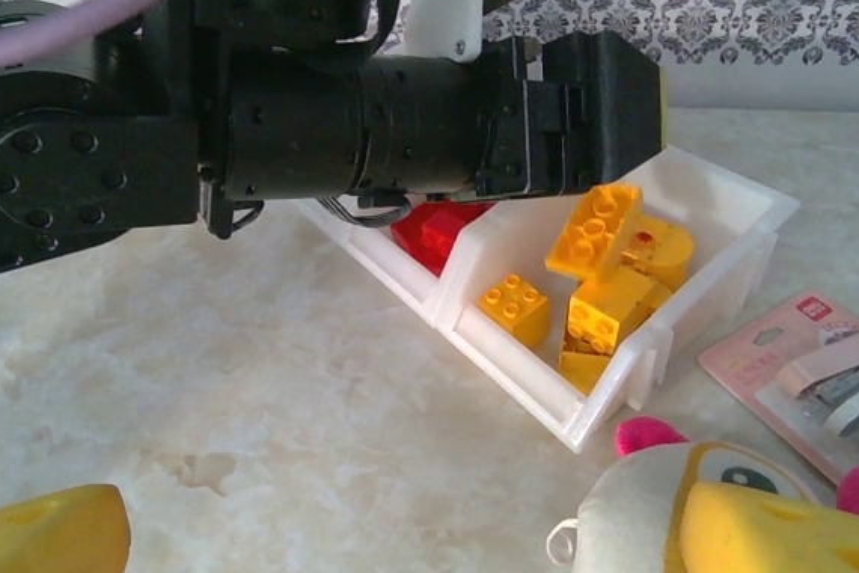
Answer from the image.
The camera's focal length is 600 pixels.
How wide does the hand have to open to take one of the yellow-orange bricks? 33 millimeters
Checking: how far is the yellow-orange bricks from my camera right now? 362 millimeters
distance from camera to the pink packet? 322 millimeters
